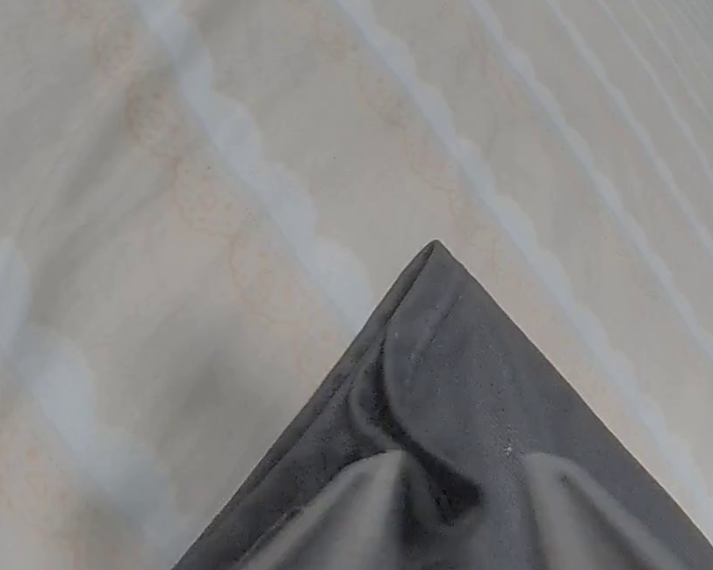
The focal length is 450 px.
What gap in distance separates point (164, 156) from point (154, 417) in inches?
2.73

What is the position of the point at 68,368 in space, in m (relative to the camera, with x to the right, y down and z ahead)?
(-0.070, 0.021, 0.104)

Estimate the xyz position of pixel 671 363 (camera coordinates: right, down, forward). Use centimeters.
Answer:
(16.1, 4.5, 20.0)

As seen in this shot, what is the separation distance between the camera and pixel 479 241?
0.544 ft

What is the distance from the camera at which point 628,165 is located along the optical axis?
0.23 metres

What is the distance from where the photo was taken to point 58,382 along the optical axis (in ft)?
0.34

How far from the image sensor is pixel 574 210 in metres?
0.20

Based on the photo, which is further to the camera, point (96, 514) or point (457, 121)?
point (457, 121)

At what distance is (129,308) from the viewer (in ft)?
0.37

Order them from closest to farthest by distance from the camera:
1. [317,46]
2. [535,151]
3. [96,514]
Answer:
[96,514]
[317,46]
[535,151]

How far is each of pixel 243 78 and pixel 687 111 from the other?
13.97 inches

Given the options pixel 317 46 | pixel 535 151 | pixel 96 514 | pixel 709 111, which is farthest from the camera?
pixel 709 111

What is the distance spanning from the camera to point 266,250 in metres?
0.13

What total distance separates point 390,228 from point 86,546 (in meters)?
0.12

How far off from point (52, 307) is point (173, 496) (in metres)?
0.05

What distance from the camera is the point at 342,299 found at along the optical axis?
0.14 meters

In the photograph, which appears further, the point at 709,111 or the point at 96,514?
the point at 709,111

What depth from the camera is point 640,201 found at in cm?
22.3

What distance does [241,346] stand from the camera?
0.403 feet

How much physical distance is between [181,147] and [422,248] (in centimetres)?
8.3

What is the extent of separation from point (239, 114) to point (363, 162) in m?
0.04

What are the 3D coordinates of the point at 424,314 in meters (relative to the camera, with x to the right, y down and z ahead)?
(0.021, 0.010, 0.142)

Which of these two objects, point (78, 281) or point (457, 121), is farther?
point (457, 121)
